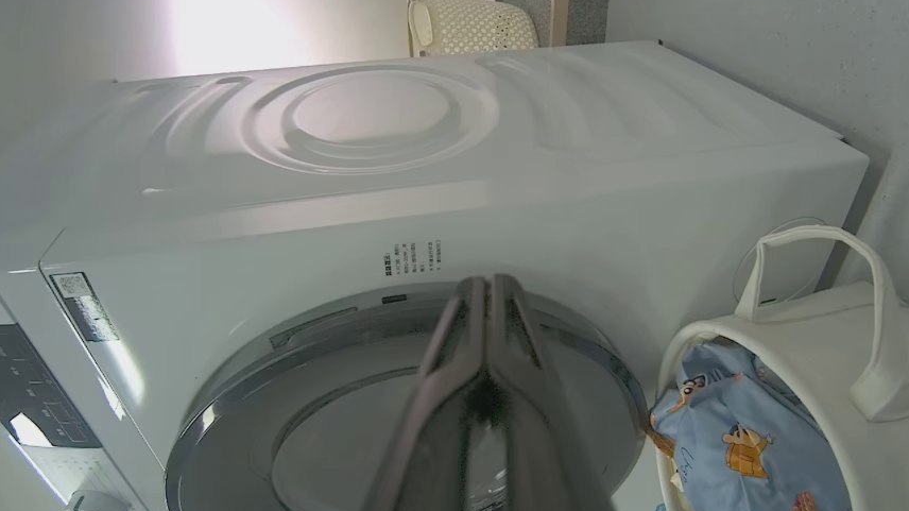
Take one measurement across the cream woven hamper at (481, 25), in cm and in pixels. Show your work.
Real span: about 26.1 cm
Opposite edges: (408, 25), (533, 25)
Span in pixels = 533 - 408 = 125 px
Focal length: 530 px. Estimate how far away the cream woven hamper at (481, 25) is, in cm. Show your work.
Distance = focal length * real span / span in pixels = 530 * 26.1 / 125 = 110.7 cm
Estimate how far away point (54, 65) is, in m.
1.106
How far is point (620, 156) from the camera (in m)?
0.500
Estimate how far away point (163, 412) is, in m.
0.472
